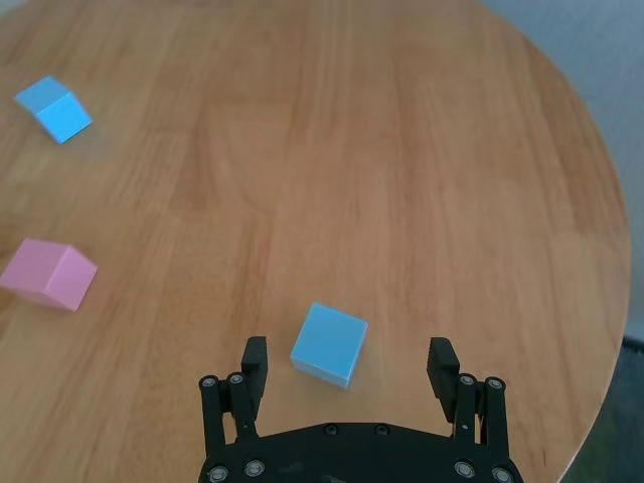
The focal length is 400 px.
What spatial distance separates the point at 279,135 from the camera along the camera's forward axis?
0.30 m

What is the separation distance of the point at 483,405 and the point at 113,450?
185mm

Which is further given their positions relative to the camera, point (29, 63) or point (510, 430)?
point (29, 63)

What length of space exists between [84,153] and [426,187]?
0.848 feet

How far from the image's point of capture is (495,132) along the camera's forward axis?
0.972 feet

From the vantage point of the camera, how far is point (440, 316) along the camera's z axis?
230 millimetres

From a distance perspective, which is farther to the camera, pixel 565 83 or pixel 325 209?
pixel 565 83

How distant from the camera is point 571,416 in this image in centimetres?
20.2

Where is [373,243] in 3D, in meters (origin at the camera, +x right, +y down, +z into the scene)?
(0.033, 0.000, 0.255)

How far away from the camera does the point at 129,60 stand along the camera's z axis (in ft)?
1.17

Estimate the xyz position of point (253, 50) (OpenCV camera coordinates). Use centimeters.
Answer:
(-6.2, -17.4, 35.5)

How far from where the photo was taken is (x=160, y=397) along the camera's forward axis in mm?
215

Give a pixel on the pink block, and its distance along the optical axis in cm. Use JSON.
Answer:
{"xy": [48, 275], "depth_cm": 21.8}

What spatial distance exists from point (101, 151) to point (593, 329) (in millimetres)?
354

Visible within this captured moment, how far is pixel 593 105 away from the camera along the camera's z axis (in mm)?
480

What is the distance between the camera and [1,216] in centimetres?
27.7

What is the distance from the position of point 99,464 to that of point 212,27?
362mm

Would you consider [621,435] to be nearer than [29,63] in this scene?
No
